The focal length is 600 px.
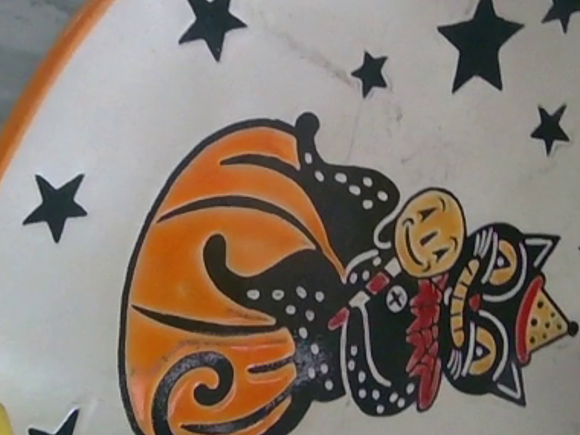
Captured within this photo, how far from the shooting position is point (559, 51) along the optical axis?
0.161m

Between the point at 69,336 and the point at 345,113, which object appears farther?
the point at 345,113

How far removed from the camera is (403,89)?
0.473 ft

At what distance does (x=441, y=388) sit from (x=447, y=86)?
0.080m

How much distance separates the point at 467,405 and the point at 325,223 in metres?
0.070

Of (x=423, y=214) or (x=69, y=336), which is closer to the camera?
(x=69, y=336)

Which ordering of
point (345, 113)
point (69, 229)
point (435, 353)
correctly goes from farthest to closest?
point (435, 353), point (345, 113), point (69, 229)

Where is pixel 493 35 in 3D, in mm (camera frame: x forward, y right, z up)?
(152, 53, 47)

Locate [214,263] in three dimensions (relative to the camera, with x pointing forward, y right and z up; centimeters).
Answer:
(12.6, -1.6, -1.0)

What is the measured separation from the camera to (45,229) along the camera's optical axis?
11.1 cm

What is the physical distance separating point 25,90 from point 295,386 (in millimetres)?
85

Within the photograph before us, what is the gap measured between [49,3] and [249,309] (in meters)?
0.074

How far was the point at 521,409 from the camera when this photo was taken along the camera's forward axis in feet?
0.571

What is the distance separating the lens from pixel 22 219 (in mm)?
109

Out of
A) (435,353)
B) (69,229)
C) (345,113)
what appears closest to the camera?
(69,229)

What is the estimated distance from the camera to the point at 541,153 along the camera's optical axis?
0.549 feet

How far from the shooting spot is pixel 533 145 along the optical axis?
166mm

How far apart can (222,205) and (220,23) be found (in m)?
0.037

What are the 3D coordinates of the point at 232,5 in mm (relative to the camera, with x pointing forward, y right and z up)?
(121, -12, 43)

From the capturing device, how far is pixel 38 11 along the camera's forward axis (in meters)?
0.114

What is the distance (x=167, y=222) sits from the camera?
12.0cm

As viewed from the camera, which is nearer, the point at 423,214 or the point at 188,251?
the point at 188,251
